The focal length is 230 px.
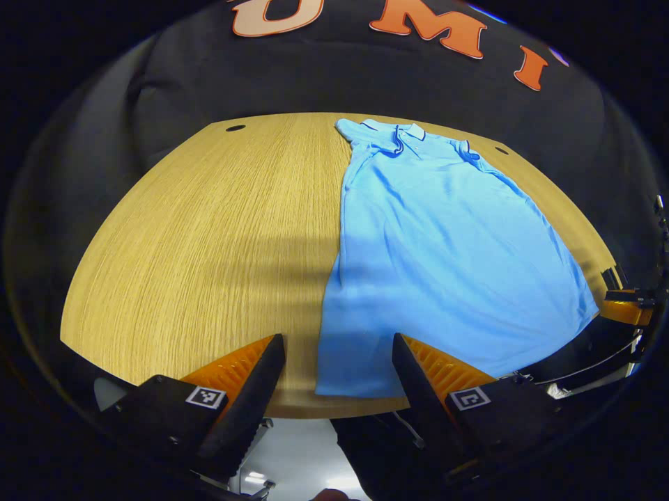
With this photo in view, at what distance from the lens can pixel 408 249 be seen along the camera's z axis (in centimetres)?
21.5

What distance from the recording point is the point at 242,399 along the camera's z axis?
0.069 meters

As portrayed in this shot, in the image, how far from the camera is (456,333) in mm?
157

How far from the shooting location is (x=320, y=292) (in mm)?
188

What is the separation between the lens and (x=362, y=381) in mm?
136

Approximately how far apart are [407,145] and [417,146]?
0.026 meters

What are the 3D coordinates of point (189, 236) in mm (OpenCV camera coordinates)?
(-174, -21, 228)

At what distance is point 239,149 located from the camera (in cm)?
38.5

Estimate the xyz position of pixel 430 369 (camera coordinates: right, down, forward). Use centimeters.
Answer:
(5.0, 7.1, 9.4)

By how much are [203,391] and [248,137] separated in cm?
54.2

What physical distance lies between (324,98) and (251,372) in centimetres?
74.5

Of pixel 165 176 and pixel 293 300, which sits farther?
pixel 165 176

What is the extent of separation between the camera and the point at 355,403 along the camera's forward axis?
12.8 centimetres

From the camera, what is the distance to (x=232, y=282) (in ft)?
0.628

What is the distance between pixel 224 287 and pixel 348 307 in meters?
0.116

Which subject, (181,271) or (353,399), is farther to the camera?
(181,271)

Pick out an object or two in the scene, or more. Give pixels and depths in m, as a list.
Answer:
- bench (208, 236): 0.227 m
- blue polo shirt (444, 250): 0.215 m
